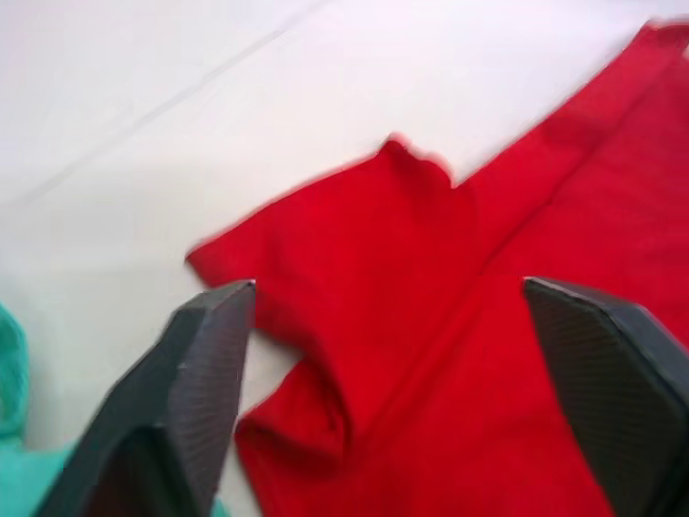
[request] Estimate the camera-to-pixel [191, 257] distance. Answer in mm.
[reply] 171
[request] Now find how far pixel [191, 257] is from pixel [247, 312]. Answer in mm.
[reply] 85
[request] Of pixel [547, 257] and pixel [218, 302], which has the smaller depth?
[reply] pixel [218, 302]
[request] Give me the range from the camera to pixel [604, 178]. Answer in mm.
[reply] 232
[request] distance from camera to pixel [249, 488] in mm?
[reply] 130
